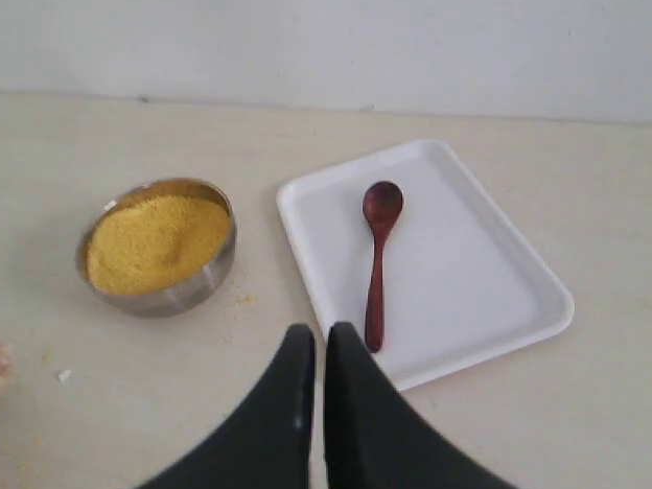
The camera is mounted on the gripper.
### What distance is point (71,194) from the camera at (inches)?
24.0 in.

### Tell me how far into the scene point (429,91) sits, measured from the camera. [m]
0.586 m.

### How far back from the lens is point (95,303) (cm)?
49.7 cm.

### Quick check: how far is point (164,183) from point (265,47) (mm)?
215 mm.

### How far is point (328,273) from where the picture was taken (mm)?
478 mm.

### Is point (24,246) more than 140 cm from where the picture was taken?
Nope.

